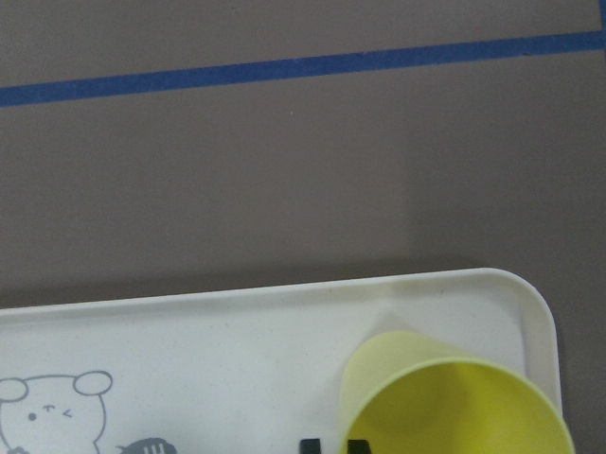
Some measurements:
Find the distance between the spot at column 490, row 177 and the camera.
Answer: 22.8 centimeters.
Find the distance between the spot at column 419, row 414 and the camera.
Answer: 22.4 centimeters.
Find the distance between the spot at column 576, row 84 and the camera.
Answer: 23.0 centimeters.
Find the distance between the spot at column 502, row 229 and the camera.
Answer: 22.8 centimeters.
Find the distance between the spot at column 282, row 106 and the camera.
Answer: 22.7 centimeters.
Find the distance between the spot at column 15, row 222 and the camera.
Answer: 22.3 centimeters.
